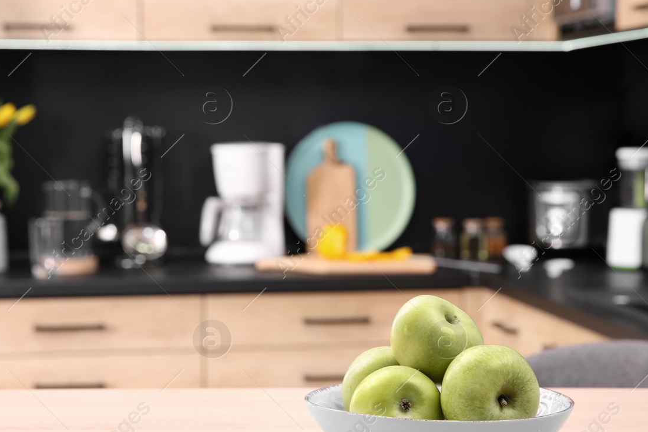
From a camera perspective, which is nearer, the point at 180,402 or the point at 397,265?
the point at 180,402

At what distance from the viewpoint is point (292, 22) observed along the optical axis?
9.12 ft

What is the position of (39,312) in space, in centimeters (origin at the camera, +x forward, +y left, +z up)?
(248, 74, -25)

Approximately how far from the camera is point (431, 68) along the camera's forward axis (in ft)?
10.5

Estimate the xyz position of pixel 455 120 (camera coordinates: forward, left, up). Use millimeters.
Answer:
(3230, -446, 325)

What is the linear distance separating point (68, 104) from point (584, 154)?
1.75 meters

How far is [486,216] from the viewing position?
3.27 m

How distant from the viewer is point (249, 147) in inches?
113

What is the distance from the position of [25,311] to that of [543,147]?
180 cm

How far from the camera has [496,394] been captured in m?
0.75

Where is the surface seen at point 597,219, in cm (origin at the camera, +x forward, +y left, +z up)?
(316, -91, -1)

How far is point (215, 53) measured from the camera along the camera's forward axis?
311 centimetres

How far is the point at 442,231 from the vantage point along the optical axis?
3103mm

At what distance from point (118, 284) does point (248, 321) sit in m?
0.36

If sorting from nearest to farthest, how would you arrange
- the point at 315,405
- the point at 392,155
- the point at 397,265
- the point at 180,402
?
the point at 315,405 → the point at 180,402 → the point at 397,265 → the point at 392,155

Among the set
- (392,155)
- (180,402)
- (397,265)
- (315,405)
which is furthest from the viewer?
(392,155)

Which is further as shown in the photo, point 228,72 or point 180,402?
point 228,72

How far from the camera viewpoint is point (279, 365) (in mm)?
2555

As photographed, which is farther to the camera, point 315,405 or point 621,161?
point 621,161

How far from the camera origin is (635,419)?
3.28ft

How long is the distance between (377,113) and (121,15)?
92 centimetres

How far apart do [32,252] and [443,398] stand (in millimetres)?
2472

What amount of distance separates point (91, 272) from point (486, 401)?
6.84ft
